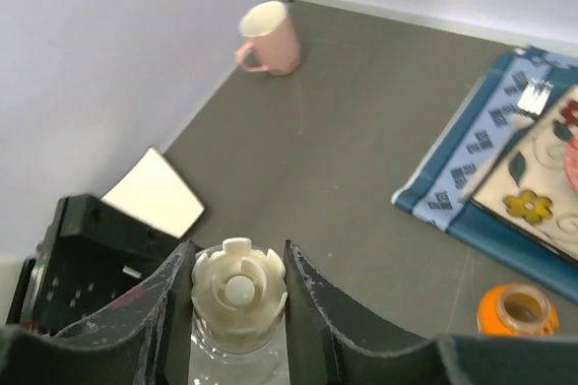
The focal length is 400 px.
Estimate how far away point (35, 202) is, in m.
0.712
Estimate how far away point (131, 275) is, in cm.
21.6
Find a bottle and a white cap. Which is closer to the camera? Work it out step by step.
Bottle: pixel (229, 384), depth: about 16.8 cm
White cap: pixel (238, 290), depth: about 12.8 cm
Comparison: 12.8 < 16.8
Closer to the camera: white cap
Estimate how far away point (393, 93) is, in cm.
63.4
